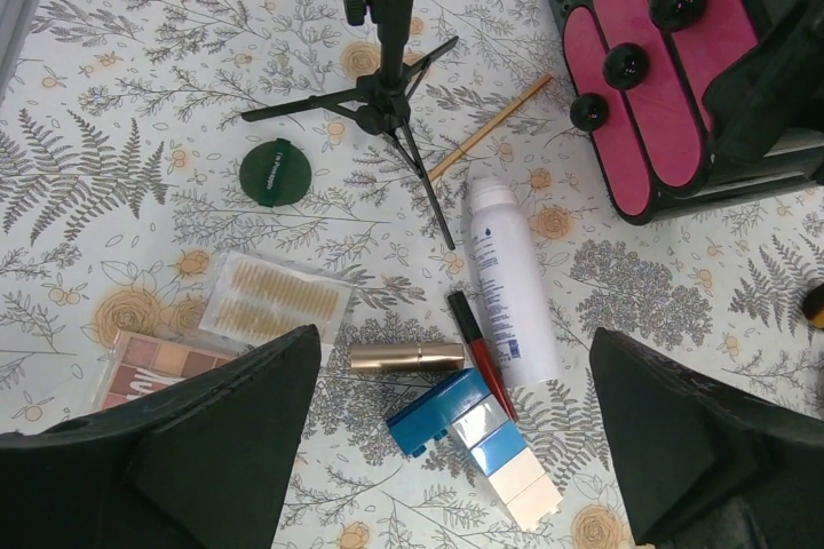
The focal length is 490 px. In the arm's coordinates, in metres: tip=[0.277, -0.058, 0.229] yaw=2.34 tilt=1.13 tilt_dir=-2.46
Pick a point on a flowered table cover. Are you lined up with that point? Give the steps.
Flowered table cover: pixel (112, 205)
Where the gripper would land if it went straight down: (399, 379)
Gap right in the picture: about -0.209 m
Gap up in the picture: about 0.119 m
Picture right, in the arm's axes = (cos(yaw), sin(yaw)) = (cos(2.34), sin(2.34)) = (-0.696, 0.718)
Picture up, in the arm's axes = (-sin(yaw), cos(yaw)) = (-0.718, -0.696)
Move = gap right * picture right + gap up * picture up = -0.209 * (-0.696, 0.718) + 0.119 * (-0.718, -0.696) = (0.060, -0.233) m
New position = tip + move = (0.277, -0.058) + (0.060, -0.233) = (0.337, -0.291) m
Length of the move = sqrt(0.060^2 + (-0.233)^2) = 0.241 m
Lined up (within 0.02 m)? 0.241 >= 0.02, so no
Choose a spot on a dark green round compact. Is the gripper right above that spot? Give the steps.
Dark green round compact: pixel (274, 170)
Where the gripper would land if it went straight down: (399, 379)
Gap right in the picture: about -0.099 m
Gap up in the picture: about 0.149 m
Picture right, in the arm's axes = (cos(yaw), sin(yaw)) = (cos(2.34), sin(2.34)) = (-0.696, 0.718)
Picture up, in the arm's axes = (-sin(yaw), cos(yaw)) = (-0.718, -0.696)
Move = gap right * picture right + gap up * picture up = -0.099 * (-0.696, 0.718) + 0.149 * (-0.718, -0.696) = (-0.038, -0.175) m
New position = tip + move = (0.277, -0.058) + (-0.038, -0.175) = (0.239, -0.233) m
Length of the move = sqrt((-0.038)^2 + (-0.175)^2) = 0.179 m
Lined up (within 0.02 m)? 0.179 >= 0.02, so no
